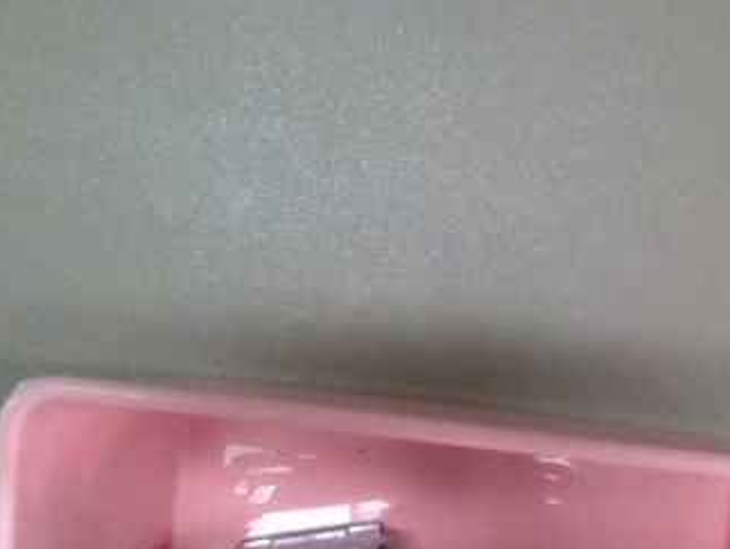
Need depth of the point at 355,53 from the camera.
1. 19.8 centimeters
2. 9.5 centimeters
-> 1. 19.8 centimeters
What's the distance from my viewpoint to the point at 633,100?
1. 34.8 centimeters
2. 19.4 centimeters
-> 2. 19.4 centimeters
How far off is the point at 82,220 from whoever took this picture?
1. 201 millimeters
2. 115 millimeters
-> 1. 201 millimeters
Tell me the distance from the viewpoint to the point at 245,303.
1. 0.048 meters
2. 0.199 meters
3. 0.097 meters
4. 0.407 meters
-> 2. 0.199 meters
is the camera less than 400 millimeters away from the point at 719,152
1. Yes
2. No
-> 1. Yes
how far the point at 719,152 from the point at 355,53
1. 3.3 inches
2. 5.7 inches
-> 1. 3.3 inches
